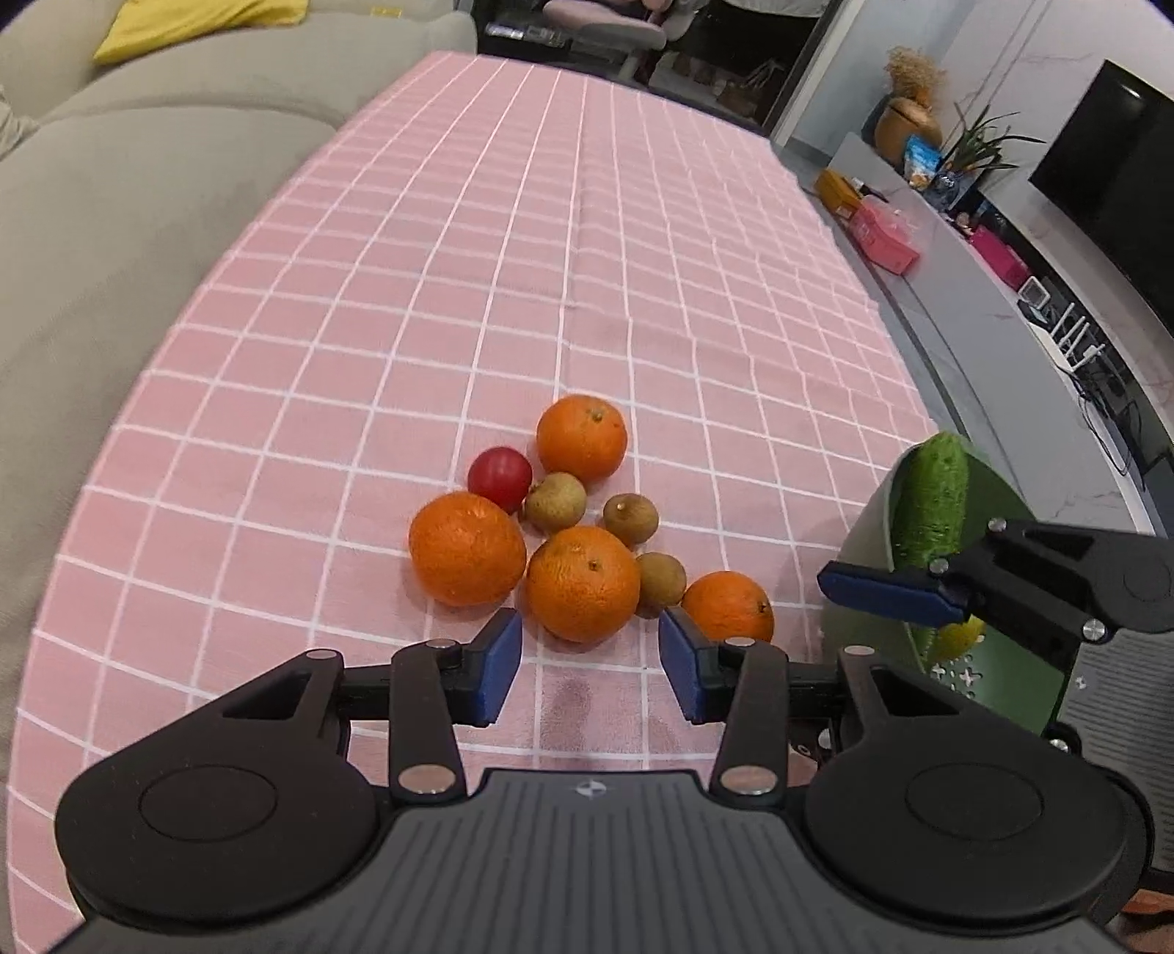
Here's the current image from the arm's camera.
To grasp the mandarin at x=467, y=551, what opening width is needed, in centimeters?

4.3cm

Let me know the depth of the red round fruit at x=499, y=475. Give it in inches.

9.2in

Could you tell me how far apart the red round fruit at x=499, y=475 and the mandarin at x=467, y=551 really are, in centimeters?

5.1cm

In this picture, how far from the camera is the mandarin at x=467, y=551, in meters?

0.193m

